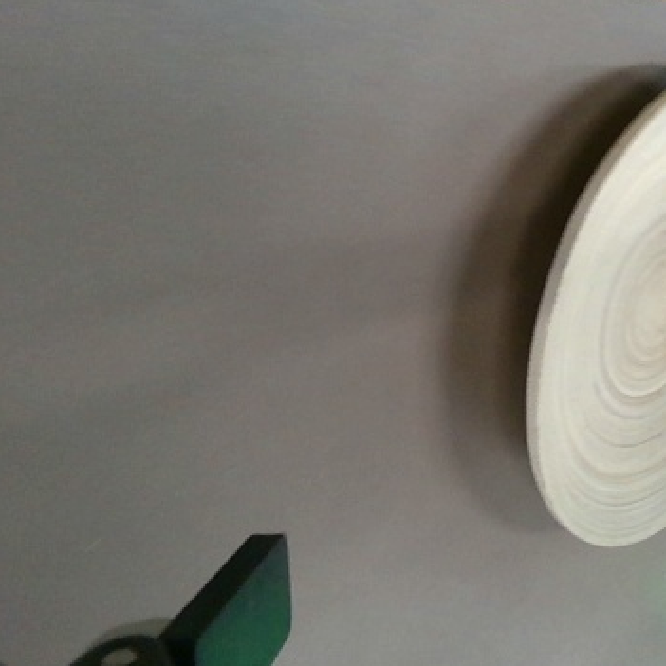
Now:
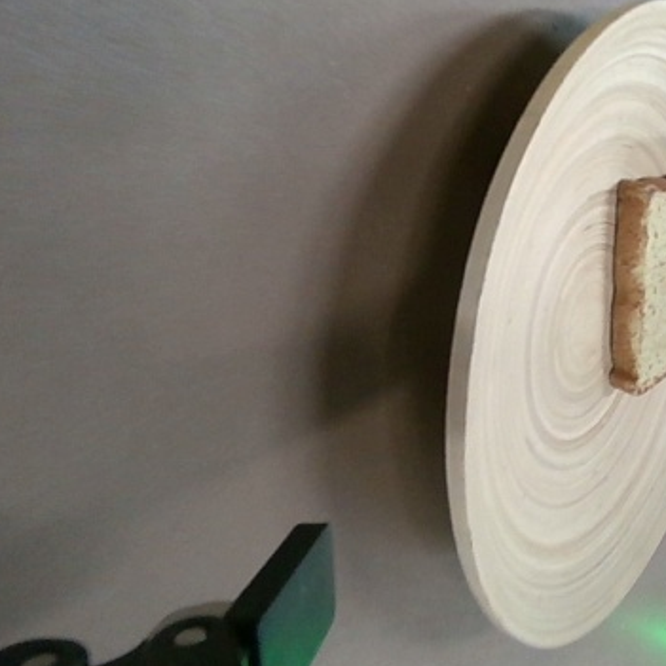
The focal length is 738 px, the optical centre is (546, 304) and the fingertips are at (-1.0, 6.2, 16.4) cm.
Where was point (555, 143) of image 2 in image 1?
[642, 164]
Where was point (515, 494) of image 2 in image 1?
[579, 423]
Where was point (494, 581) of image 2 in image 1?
[553, 481]
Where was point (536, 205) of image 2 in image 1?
[622, 209]
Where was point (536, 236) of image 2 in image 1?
[620, 232]
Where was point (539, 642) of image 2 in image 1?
[584, 537]
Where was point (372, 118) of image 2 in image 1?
[512, 135]
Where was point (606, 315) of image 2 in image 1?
out of view
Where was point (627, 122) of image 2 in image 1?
out of view
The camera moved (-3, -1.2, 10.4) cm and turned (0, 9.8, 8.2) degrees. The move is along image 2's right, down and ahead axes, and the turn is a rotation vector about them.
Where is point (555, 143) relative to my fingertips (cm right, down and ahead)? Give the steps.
In image 1: (642, 164)
Lens distortion: small
Without the rotation = (642, 164) rotated by (0, -9.8, -8.2) degrees = (495, 162)
Shift in x = 495 − 555 = -60 px
Pixels from centre = 495 − 546 = -51 px
Depth = (focal length × move right − pixels from centre × move ahead) ÷ shift = (738 × (-3) − (-51) × 10.4) ÷ (-60) = (-2214 − (-530.4)) ÷ (-60) = -1683.6 ÷ (-60) = 28.1 cm
Right of the camera = (x − centre x) × depth ÷ focal length = (555 − 546) × 28.1 ÷ 738 = 0.3 cm
Down from the camera = (y − centre y) × depth ÷ focal length = (143 − 304) × 28.1 ÷ 738 = -6.1 cm
Offset = (right, down, depth) − fingertips = (0.3, -6.1, 28.1) − (-1.0, 6.2, 16.4) = (1.3, -12.3, 11.7) cm
Would closing now pinch that exact spot? no
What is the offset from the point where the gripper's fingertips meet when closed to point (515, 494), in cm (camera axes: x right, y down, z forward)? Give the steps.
In image 1: (579, 423)
Lens distortion: small
Without the rotation = (579, 423) rotated by (0, -9.8, -8.2) degrees = (470, 427)
Shift in y = 427 − 494 = -67 px
Pixels from centre = 427 − 304 = 123 px
Depth = (focal length × move down − pixels from centre × move ahead) ÷ shift = (738 × (-1.2) − 123 × 10.4) ÷ (-67) = (-885.6 − 1279.2) ÷ (-67) = -2164.8 ÷ (-67) = 32.3 cm
Right of the camera = (x − centre x) × depth ÷ focal length = (515 − 546) × 32.3 ÷ 738 = -1.4 cm
Down from the camera = (y − centre y) × depth ÷ focal length = (494 − 304) × 32.3 ÷ 738 = 8.3 cm
Offset = (right, down, depth) − fingertips = (-1.4, 8.3, 32.3) − (-1.0, 6.2, 16.4) = (-0.4, 2.1, 15.9) cm
Would closing now pinch that exact spot? no
